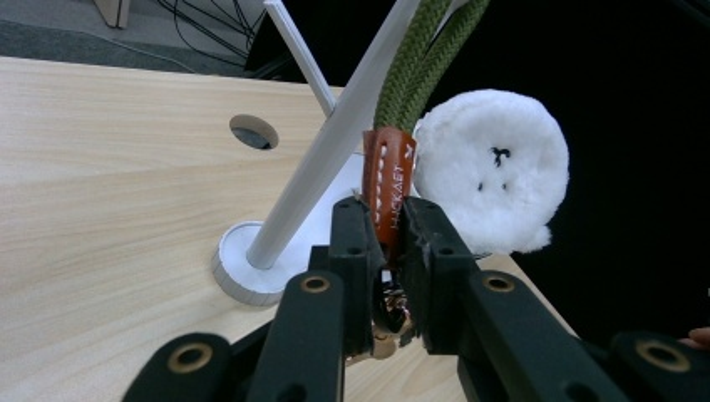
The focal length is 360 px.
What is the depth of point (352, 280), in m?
0.07
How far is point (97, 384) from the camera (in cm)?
16.9
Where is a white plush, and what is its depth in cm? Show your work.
Pixel: (499, 200)
Endpoints: (488, 252), (493, 90)
Span in pixels = sqrt((493 - 488)**2 + (252 - 90)**2) = 162 px
Real span ~ 12.3 cm
Depth = focal length * real span / span in pixels = 360 * 12.3 / 162 = 27.3 cm
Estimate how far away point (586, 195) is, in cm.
59.0
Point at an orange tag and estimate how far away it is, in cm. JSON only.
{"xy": [391, 144], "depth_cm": 10.0}
